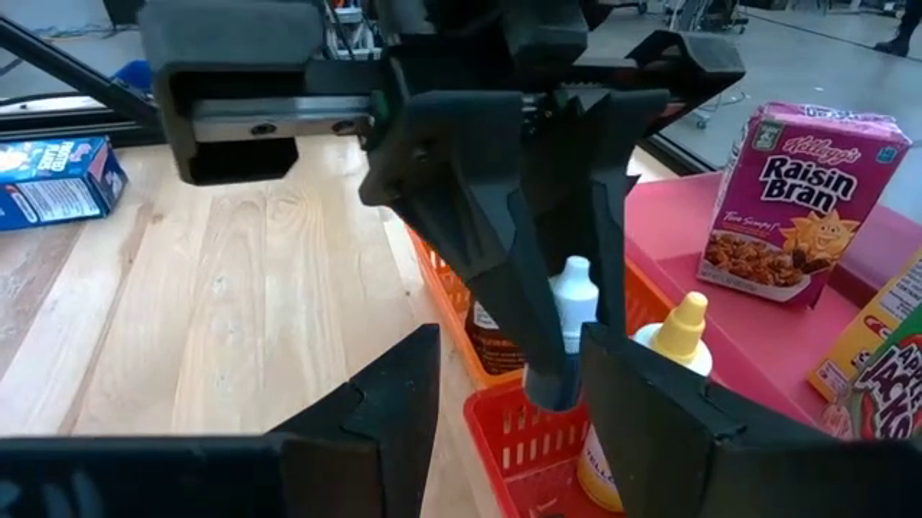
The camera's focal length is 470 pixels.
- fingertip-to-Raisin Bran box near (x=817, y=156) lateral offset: 0.190 m to the right
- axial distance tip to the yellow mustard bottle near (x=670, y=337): 0.042 m
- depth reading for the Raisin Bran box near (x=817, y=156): 0.261 m
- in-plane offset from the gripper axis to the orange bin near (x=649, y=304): 0.088 m to the right, 0.053 m down
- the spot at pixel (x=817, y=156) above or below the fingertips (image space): above
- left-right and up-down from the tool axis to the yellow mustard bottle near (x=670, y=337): 0.059 m to the right, 0.023 m down
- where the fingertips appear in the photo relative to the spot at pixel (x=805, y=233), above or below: below
